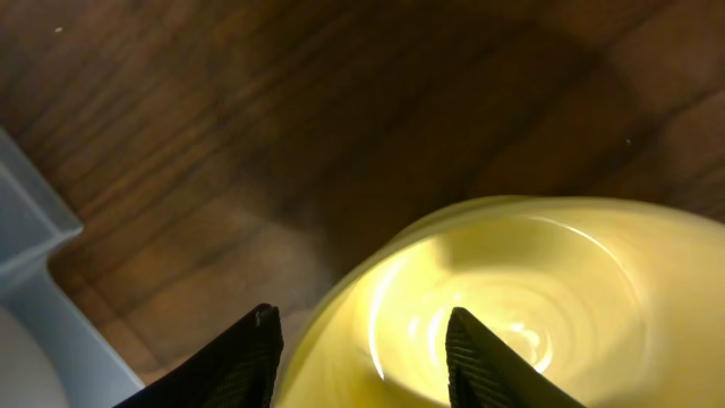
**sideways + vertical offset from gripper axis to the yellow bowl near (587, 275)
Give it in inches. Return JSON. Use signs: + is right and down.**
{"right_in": 2.6, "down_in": -0.3}

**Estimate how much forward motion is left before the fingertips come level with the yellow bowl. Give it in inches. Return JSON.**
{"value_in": 0.7}

